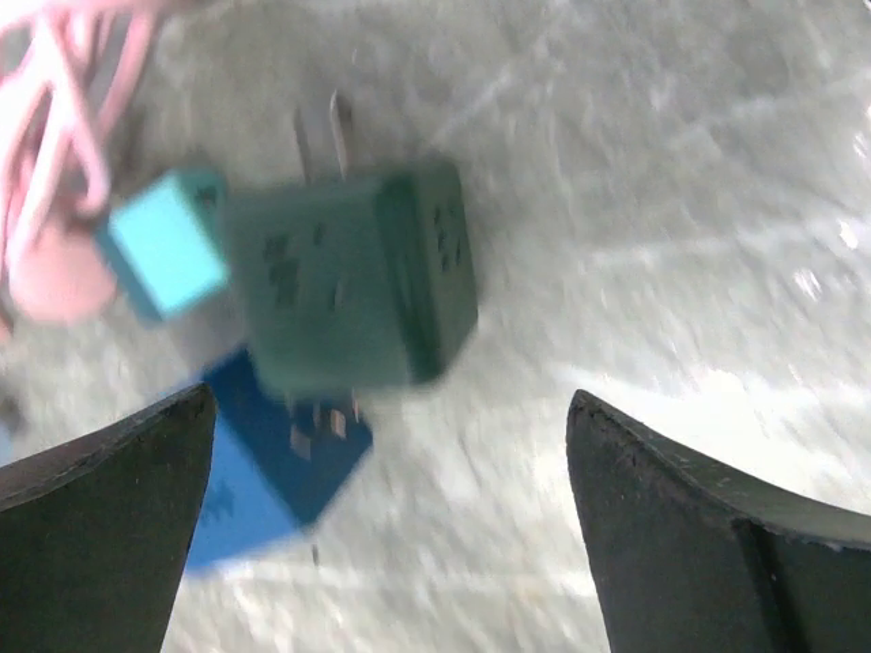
(1) What is the distance that the fingertips are from the green socket cube? Roughly is fine.
Solution: approx 4 centimeters
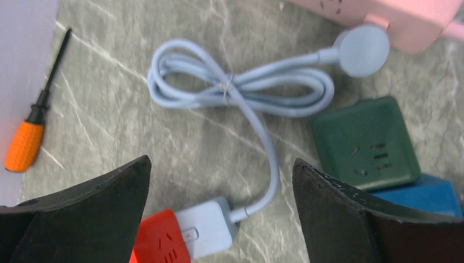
(2) What is the distance that the fingertips are from the green cube adapter? Roughly is fine.
Solution: approx 9 centimeters
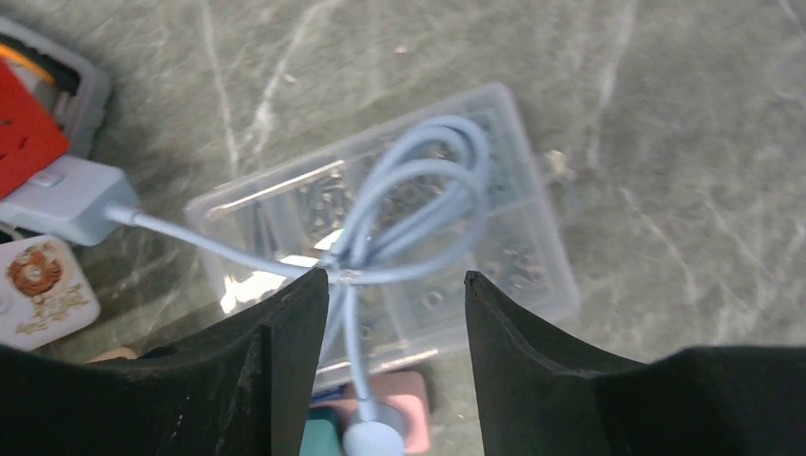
(3) What is the distance that the fingertips are from the plug seen at 57,204? Roughly is fine.
Solution: approx 21 centimeters
